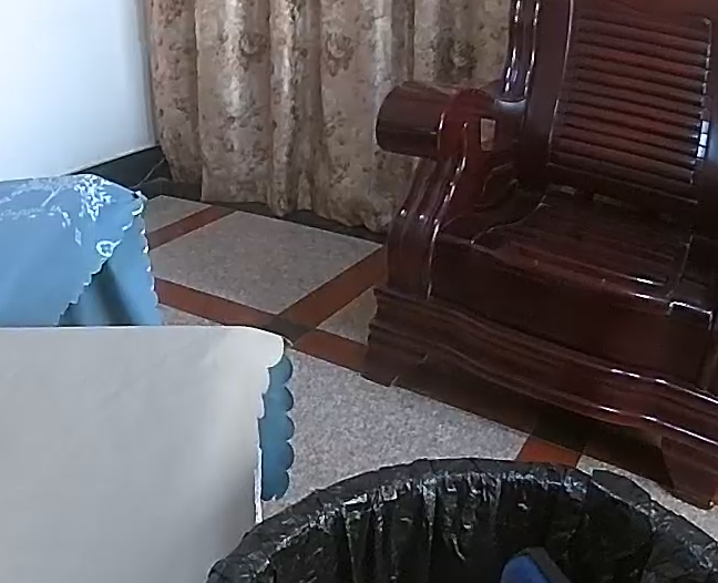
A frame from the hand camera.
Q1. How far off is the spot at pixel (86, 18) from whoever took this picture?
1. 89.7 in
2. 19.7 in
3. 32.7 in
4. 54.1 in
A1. 1.

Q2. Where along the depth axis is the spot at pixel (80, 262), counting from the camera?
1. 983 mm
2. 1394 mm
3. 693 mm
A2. 1.

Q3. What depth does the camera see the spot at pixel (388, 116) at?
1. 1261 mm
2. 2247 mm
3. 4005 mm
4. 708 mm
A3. 1.

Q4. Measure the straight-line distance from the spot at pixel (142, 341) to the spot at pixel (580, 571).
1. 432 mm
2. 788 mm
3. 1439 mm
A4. 1.

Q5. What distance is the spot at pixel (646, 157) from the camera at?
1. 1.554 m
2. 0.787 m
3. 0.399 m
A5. 1.

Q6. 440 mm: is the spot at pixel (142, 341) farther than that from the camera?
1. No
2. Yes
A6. 2.

